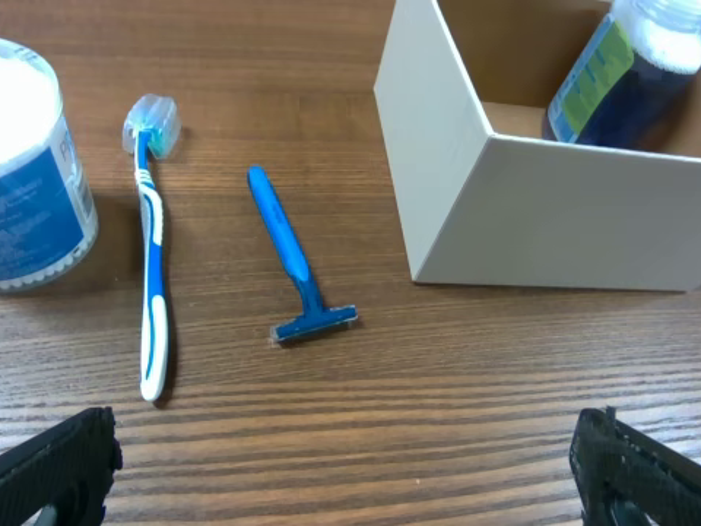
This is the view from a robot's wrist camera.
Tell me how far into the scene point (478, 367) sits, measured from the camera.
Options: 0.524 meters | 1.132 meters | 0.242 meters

0.242 meters

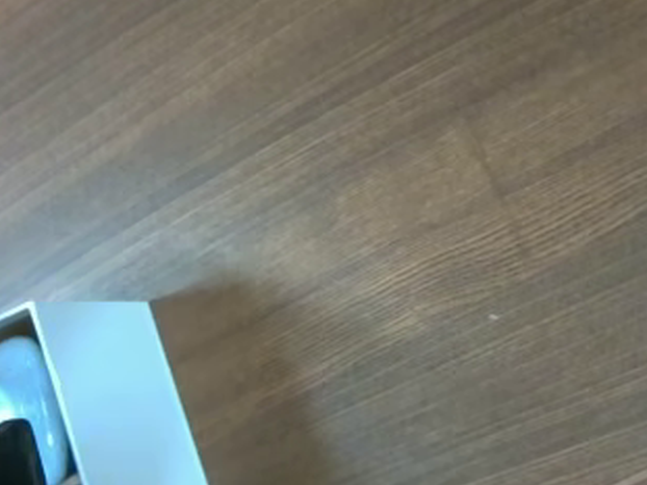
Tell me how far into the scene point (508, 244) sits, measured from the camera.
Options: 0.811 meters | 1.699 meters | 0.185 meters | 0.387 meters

0.387 meters

